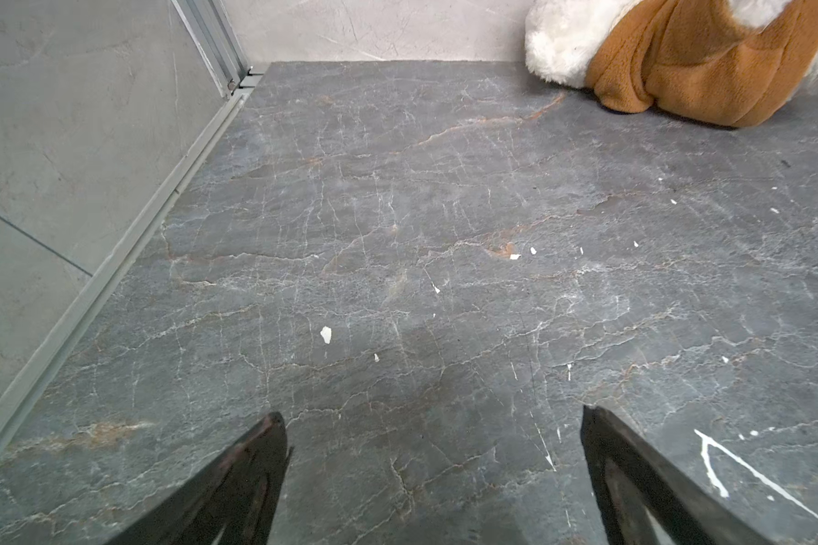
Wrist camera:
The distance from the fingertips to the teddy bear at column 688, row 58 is 0.303 m.
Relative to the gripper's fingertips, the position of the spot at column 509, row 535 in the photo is lower.
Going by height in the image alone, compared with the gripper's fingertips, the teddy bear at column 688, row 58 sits higher.
